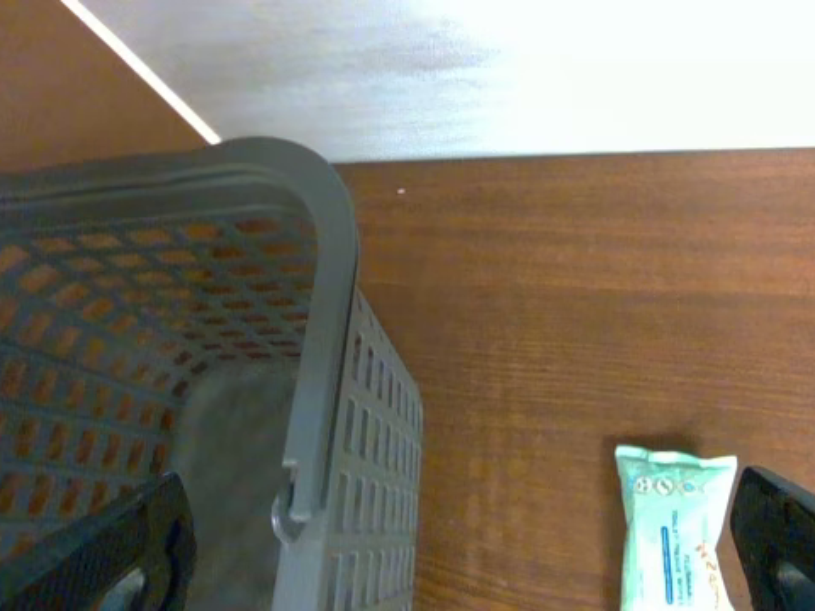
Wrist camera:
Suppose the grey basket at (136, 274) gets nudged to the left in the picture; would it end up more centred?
no
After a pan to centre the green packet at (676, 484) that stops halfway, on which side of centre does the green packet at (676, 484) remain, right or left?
right
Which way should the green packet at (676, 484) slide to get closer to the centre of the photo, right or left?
left
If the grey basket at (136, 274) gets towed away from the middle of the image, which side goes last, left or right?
right
